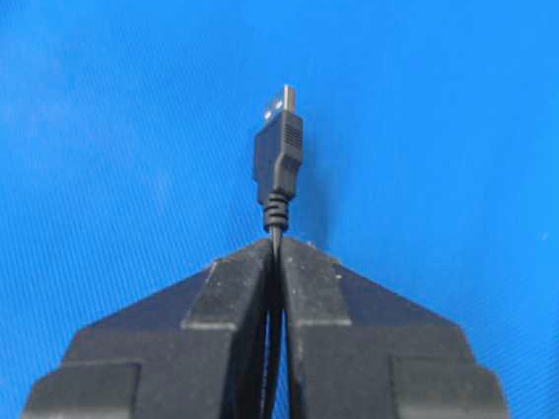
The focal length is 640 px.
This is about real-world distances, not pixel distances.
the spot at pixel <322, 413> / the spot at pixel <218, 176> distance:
126 millimetres
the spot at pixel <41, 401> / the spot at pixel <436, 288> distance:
130 millimetres
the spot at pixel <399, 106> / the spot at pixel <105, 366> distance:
155 millimetres
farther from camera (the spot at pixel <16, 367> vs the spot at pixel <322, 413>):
the spot at pixel <16, 367>
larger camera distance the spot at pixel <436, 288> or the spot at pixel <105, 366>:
the spot at pixel <436, 288>
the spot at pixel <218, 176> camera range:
196 millimetres
